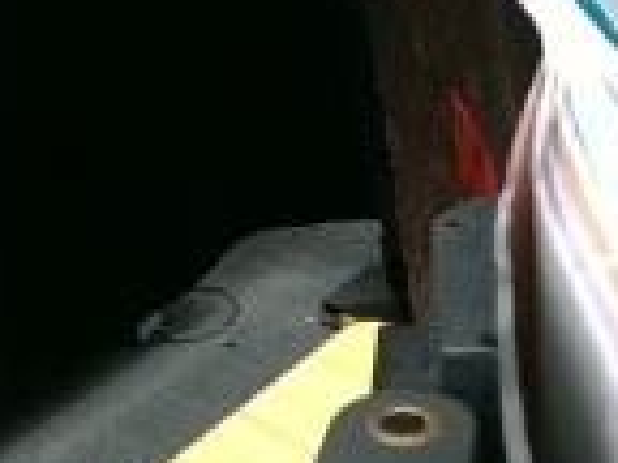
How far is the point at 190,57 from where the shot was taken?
1710mm

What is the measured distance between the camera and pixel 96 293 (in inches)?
69.04

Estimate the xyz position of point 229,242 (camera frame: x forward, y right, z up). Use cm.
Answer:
(194.2, -15.4, -2.1)

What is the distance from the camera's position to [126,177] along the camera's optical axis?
5.618 ft

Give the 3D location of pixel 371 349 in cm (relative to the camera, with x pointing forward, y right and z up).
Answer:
(74.0, 5.1, -9.3)

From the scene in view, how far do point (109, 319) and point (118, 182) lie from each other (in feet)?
0.874

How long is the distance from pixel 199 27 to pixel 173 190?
30.8cm

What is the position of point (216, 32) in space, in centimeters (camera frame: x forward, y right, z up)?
(172.2, -16.1, 36.2)

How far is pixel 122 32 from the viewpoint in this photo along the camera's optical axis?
160.3 cm

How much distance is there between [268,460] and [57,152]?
1052mm

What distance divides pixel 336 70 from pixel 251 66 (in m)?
0.173

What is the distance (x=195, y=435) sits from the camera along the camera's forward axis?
1641 millimetres

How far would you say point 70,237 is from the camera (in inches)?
65.98

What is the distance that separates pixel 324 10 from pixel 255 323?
2.097ft

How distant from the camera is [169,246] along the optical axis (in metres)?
1.838

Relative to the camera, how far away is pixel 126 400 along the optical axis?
1.791 meters

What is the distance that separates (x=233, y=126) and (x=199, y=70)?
143 millimetres

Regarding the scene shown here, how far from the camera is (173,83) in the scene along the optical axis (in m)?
1.709
